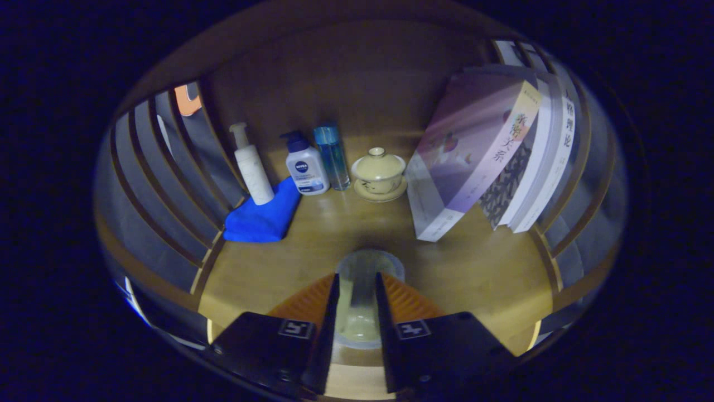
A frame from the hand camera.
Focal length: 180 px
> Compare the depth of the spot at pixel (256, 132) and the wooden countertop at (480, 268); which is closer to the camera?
The wooden countertop at (480, 268).
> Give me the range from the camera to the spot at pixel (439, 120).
~0.215 m.
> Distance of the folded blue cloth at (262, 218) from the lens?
~0.260 m.
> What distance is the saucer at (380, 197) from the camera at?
~0.274 m.
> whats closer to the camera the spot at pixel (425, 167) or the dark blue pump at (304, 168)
The spot at pixel (425, 167).
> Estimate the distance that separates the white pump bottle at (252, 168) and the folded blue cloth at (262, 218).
~0.106 m.
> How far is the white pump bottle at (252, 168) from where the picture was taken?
~0.273 m.
